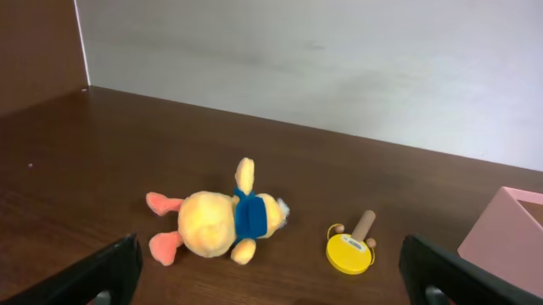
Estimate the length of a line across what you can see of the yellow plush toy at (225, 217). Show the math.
Physical size: about 13.9 cm
Edges: (149, 245), (274, 200)
Size in pixels = sqrt((274 - 149)^2 + (245 - 200)^2) = 133 px
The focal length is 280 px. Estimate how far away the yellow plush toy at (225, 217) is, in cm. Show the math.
Distance from the camera = focal length * physical size / size in pixels = 280 * 13.9 / 133 = 29.3 cm
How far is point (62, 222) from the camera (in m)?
0.31
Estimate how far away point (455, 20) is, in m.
0.49
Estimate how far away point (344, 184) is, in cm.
44.5
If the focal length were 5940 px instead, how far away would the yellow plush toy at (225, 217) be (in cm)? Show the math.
Distance from the camera = focal length * physical size / size in pixels = 5940 * 13.9 / 133 = 620.8 cm
